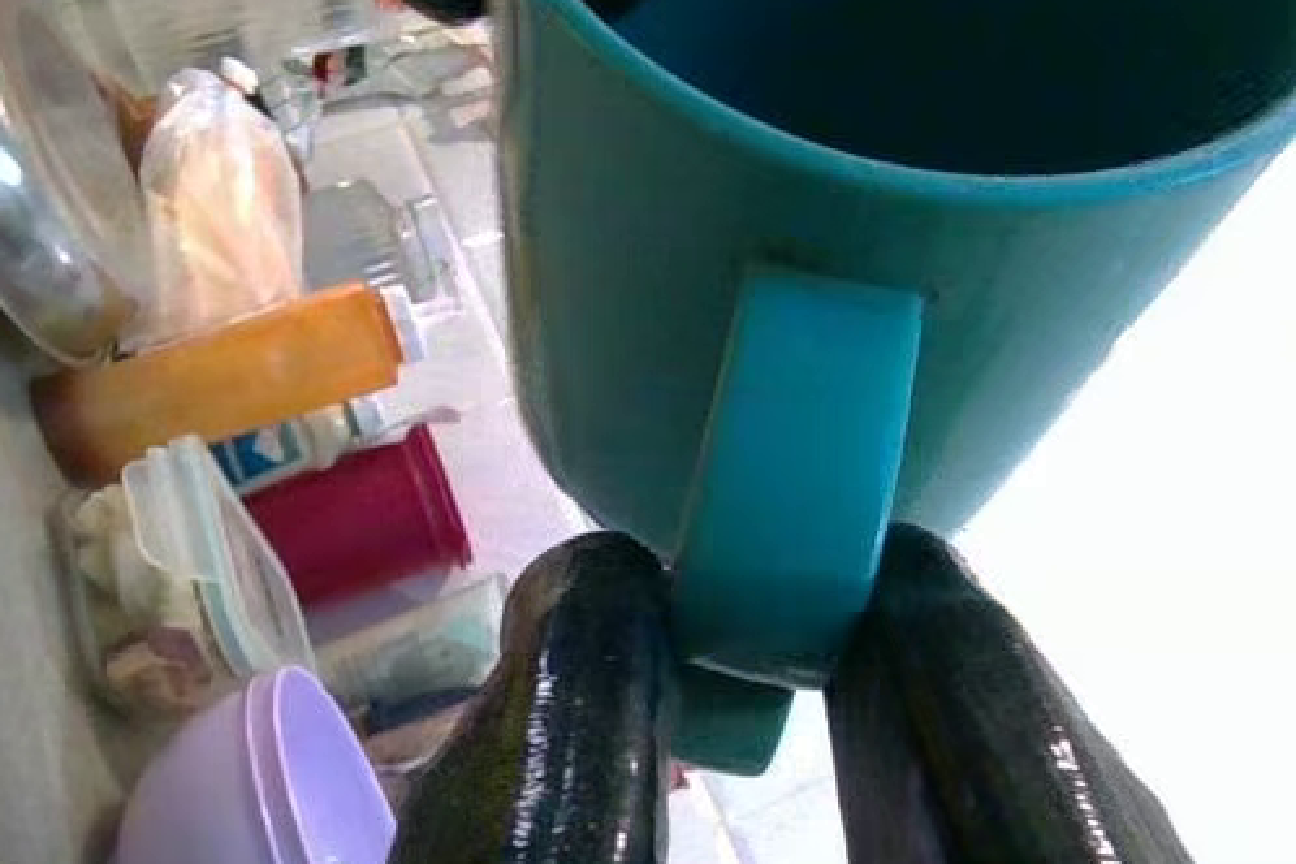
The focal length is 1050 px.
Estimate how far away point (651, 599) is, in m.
0.080
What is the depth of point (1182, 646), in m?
0.694
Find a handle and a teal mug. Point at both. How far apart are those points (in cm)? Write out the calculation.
Handle: pixel (805, 430), depth ≈ 8.0 cm
Teal mug: pixel (841, 204), depth ≈ 7.9 cm
Offset across the image ≈ 1.7 cm
Depth offset = 8.0 - 7.9 = 0.1 cm
Straight-line distance = √(offset across the image² + depth offset²) = √(1.7² + 0.1²) = 1.7 cm
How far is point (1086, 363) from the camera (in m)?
0.096
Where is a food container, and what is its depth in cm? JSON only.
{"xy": [180, 599], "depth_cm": 38.3}
